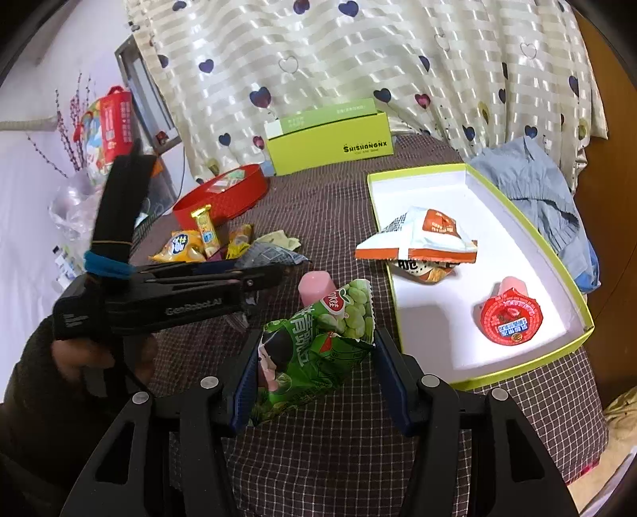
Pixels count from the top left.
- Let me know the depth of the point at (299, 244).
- roughly 28.1 centimetres
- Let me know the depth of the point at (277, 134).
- roughly 46.6 centimetres
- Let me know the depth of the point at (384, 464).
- roughly 11.1 centimetres
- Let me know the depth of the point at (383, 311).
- roughly 19.9 centimetres
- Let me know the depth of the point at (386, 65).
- roughly 43.7 centimetres
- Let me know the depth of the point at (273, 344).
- roughly 10.2 centimetres
